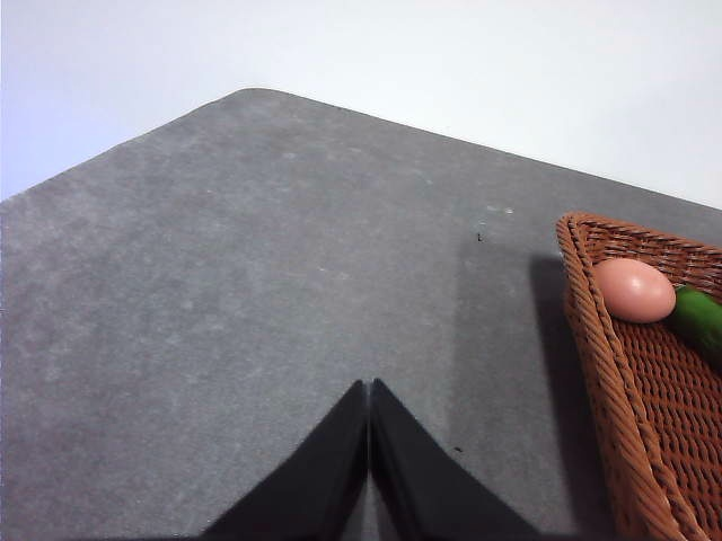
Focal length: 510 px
Measured from the camera, the farther of the spot at column 177, row 183 and the spot at column 648, row 204 is the spot at column 648, row 204.
The spot at column 226, row 192 sits 45 centimetres from the camera.
The distance between the lens and the spot at column 551, row 445 is 28 centimetres.
